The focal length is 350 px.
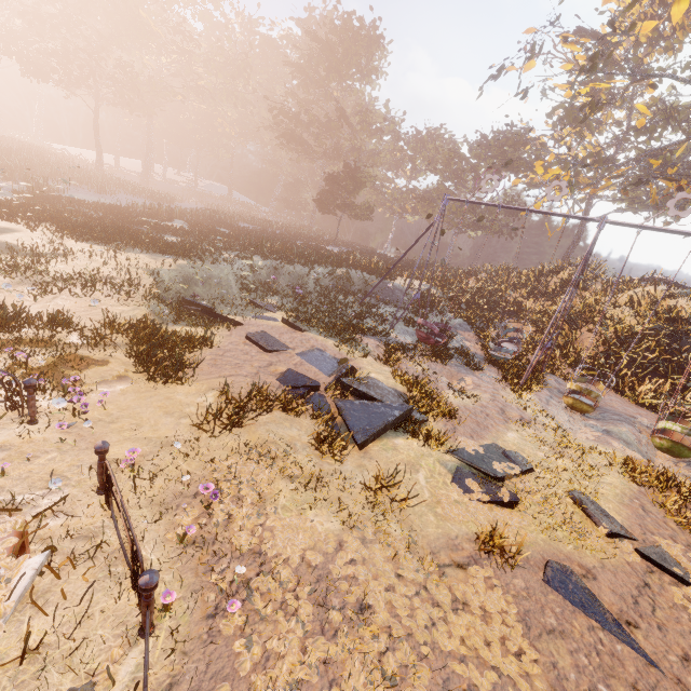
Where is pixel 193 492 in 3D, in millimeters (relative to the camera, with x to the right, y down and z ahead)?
(-2101, 2041, 4785)

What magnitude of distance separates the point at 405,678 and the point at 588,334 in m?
18.8

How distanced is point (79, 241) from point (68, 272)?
213 inches

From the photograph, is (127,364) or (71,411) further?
(127,364)

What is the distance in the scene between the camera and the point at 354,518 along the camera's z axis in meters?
5.12

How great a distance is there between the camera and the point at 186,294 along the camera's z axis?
1377 centimetres

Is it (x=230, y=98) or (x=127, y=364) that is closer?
(x=127, y=364)

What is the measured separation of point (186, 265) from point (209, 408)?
988 centimetres

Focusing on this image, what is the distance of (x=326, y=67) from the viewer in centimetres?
4334

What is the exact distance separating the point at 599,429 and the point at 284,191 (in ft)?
194

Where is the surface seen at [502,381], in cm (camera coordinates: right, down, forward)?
(600, 138, 1320)

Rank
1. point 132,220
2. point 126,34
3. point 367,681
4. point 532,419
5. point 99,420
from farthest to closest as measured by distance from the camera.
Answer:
point 126,34 > point 132,220 > point 532,419 > point 99,420 > point 367,681

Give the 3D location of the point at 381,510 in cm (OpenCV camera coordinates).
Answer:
(58, 265, 555)

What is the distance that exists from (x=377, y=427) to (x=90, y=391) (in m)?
5.46

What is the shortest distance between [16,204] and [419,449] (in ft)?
75.5

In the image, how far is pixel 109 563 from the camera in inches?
147

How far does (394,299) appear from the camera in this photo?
21859 millimetres

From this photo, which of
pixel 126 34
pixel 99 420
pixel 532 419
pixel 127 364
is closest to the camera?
pixel 99 420

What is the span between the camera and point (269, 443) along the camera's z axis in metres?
6.16

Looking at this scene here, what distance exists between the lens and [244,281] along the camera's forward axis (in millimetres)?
17328

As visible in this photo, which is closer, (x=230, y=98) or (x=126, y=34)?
(x=126, y=34)

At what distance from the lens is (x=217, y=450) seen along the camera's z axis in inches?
224

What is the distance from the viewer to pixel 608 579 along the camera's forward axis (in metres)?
5.41
